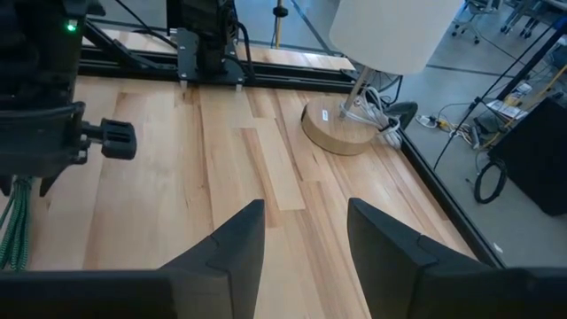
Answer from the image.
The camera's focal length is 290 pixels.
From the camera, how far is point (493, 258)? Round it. ~42 centimetres
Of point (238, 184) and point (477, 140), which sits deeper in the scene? point (477, 140)
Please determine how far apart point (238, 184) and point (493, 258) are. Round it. ~39 centimetres
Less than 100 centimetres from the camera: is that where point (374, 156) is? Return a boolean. true
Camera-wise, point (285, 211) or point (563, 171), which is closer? point (285, 211)
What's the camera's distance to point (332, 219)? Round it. ~42 centimetres
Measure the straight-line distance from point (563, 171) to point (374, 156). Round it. ~208 centimetres
